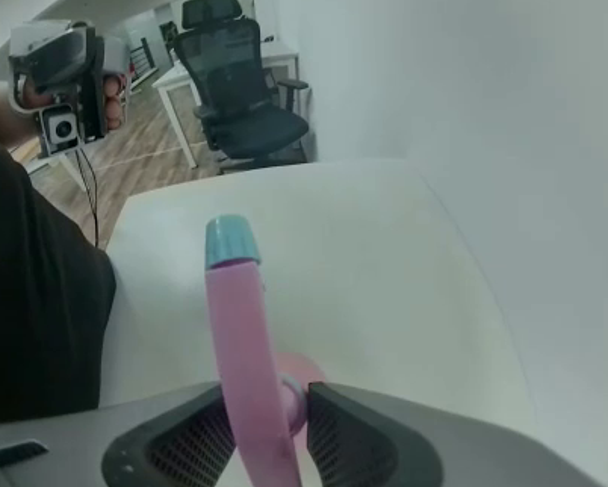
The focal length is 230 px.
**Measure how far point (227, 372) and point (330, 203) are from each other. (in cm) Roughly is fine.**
35 cm

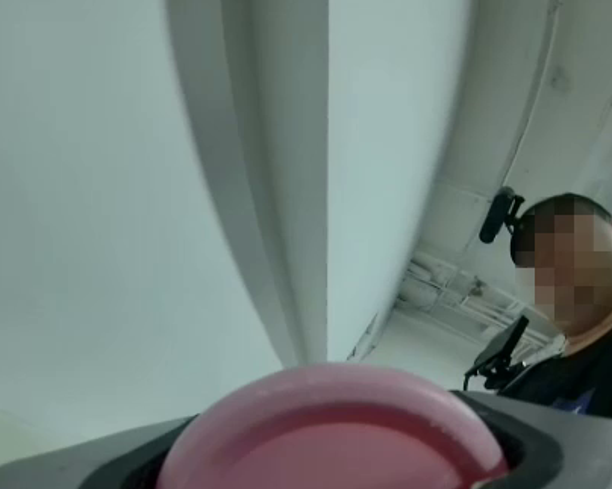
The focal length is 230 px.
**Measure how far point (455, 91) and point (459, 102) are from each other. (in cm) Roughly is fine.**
30 cm

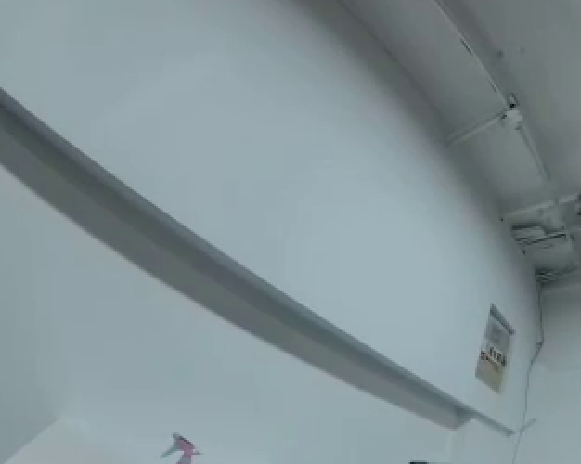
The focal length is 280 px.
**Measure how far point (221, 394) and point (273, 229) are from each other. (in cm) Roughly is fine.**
63 cm

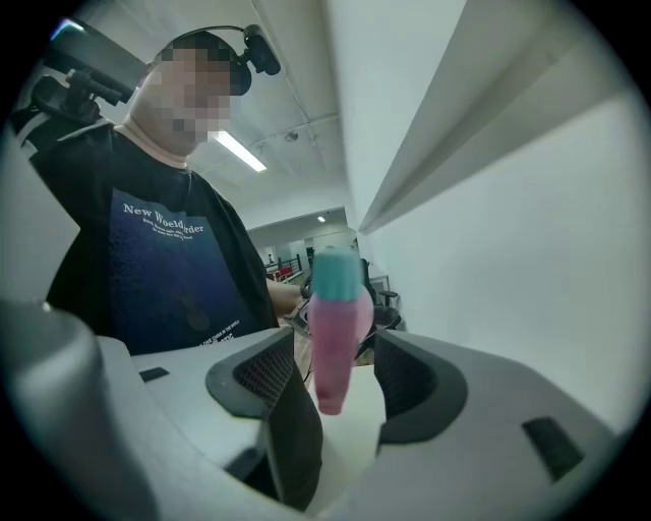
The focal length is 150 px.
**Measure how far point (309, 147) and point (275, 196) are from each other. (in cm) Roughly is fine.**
155 cm

